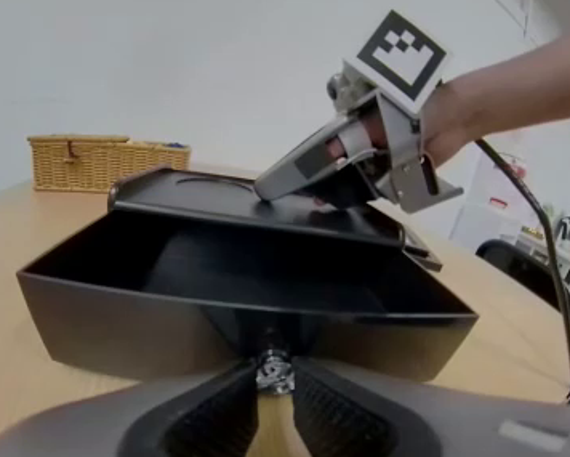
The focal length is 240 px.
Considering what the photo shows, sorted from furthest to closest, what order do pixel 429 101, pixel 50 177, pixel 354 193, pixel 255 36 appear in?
1. pixel 255 36
2. pixel 50 177
3. pixel 354 193
4. pixel 429 101

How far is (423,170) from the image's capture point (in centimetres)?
19.1

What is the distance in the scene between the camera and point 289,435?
0.10m

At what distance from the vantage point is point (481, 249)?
0.69m

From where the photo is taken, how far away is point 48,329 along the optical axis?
0.10 meters

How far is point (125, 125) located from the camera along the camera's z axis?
76.8 cm

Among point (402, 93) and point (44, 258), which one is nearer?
point (44, 258)

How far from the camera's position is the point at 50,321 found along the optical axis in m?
0.10

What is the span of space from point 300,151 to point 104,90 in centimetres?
96.0

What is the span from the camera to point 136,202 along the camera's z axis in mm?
156

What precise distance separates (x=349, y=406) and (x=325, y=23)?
1147 mm

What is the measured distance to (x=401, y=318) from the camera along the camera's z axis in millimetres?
126

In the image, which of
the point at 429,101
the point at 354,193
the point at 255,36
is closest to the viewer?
the point at 429,101

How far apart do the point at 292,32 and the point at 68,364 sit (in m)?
1.09

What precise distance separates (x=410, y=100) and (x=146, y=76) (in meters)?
0.95

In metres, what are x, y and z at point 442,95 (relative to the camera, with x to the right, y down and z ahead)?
(0.125, -0.106, 0.163)

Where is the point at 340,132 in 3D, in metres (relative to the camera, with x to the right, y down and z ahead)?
(0.043, -0.074, 0.178)

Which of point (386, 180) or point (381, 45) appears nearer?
point (381, 45)

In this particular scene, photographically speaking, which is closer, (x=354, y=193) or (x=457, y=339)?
(x=457, y=339)

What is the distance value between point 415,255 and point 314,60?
0.87 metres

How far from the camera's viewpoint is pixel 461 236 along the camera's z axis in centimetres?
133.6

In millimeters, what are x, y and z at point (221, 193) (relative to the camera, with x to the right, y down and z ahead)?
(-60, -34, 223)

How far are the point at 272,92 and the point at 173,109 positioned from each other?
0.38 m
